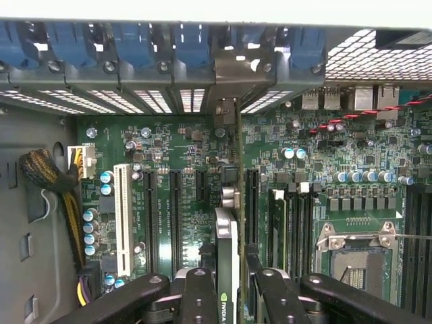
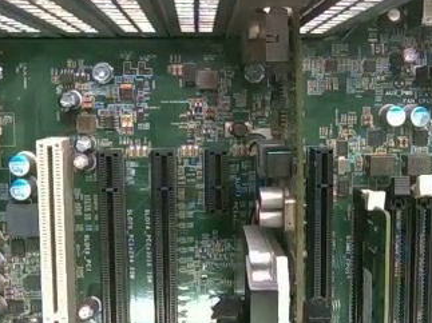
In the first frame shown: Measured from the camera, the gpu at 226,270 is 0.129 m away.
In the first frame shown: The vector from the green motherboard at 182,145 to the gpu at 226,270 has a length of 0.113 m.
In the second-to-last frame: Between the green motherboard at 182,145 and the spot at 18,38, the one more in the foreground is the spot at 18,38.
